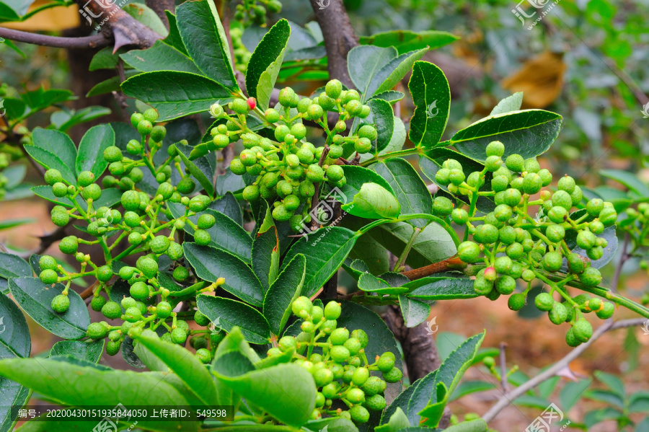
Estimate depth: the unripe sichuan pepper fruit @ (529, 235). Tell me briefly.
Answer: Roughly 17.0 cm from the viewpoint.
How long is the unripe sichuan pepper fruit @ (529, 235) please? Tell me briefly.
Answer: That's around 5.3 cm.
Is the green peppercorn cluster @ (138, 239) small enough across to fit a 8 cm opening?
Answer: yes
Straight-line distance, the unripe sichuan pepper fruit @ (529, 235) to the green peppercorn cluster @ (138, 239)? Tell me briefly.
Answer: Just about 10.1 cm.
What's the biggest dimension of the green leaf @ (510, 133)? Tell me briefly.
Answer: My estimate is 2.9 cm.
